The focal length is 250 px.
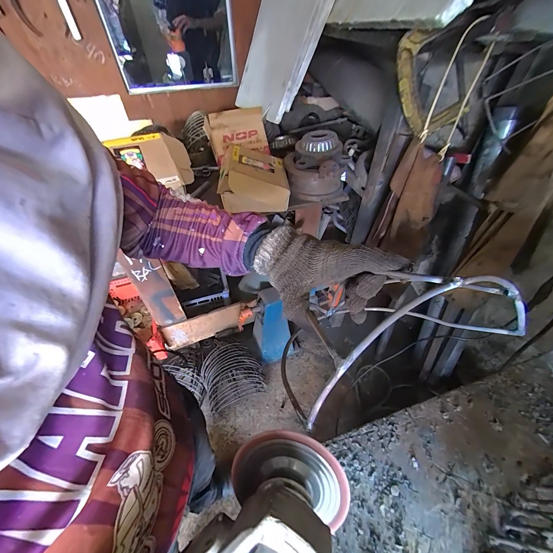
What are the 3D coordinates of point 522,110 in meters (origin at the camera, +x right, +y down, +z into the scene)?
(0.668, -0.452, 0.692)

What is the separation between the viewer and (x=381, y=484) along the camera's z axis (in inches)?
10.64

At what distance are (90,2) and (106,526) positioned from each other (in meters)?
1.78

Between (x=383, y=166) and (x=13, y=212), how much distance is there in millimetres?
830

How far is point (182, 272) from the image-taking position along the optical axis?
4.231 ft

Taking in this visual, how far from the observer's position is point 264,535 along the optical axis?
0.13m

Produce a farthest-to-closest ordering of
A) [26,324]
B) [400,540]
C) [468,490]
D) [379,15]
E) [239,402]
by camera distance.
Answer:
1. [239,402]
2. [379,15]
3. [468,490]
4. [400,540]
5. [26,324]

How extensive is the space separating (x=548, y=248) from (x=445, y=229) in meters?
0.28

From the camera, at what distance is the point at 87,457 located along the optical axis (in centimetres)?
18.8

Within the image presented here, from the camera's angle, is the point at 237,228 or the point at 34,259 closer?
the point at 34,259

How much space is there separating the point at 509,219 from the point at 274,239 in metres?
0.74

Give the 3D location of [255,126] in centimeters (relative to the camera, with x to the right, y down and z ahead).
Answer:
(-8.1, -58.2, 99.2)

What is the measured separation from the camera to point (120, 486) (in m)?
0.20

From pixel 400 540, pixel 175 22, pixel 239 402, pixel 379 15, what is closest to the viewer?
pixel 400 540

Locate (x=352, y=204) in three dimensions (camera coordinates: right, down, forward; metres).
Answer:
(0.366, -0.348, 1.237)

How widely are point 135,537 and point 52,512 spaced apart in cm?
7.9

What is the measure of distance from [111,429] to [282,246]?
9.29 inches

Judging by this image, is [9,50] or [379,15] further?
[379,15]

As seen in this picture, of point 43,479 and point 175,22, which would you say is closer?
point 43,479

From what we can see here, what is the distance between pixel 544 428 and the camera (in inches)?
12.28

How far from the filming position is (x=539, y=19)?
0.61 metres

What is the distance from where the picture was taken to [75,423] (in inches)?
7.51

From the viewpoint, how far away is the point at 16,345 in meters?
0.14
